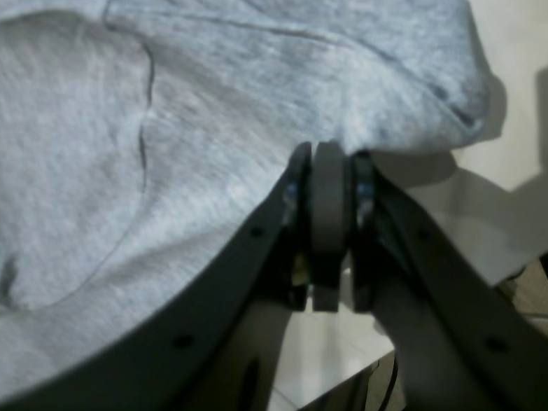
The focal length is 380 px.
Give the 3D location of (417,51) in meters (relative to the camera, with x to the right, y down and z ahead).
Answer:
(0.041, -0.044, 0.105)

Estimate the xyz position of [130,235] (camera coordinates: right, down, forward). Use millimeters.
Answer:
(-59, 13, 175)

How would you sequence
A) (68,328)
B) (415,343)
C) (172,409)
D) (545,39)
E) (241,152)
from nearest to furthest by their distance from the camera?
(172,409) < (415,343) < (545,39) < (241,152) < (68,328)

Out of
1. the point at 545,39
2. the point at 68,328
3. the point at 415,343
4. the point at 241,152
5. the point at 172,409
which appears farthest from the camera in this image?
the point at 68,328

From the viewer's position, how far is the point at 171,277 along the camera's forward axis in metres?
0.174

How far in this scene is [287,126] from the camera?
0.131 metres

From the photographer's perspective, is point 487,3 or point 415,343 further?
point 487,3

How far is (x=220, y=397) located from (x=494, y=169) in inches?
4.21

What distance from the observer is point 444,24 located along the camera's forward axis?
0.342 feet

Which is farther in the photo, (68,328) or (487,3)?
(68,328)

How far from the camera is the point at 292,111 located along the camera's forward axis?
5.04 inches

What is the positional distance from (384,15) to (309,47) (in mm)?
25

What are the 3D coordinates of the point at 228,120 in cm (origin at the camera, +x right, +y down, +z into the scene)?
(-1.5, -3.0, 14.1)

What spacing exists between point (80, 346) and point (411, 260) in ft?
0.658

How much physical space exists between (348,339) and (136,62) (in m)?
0.138

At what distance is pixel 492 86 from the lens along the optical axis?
0.108 meters

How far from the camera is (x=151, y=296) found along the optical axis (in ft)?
0.601

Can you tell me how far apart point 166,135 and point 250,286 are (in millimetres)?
99

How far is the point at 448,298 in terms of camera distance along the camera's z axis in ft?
0.200

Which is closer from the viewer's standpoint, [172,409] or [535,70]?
[172,409]

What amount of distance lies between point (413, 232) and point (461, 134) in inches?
1.66

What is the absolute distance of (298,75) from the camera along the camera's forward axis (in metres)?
0.124

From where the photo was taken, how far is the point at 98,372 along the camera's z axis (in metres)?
0.054
